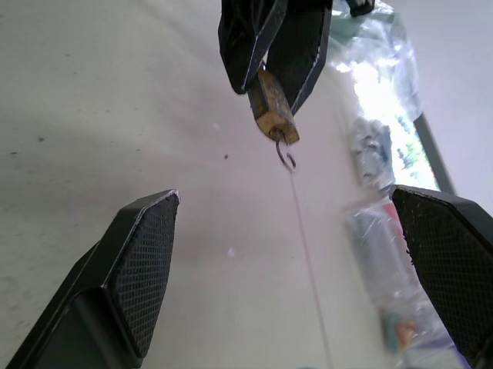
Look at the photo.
Physically, the padlock is about 28 mm in length.
The span of the padlock from edge to edge is 13 mm.
The padlock appears at a camera distance of 108 mm.
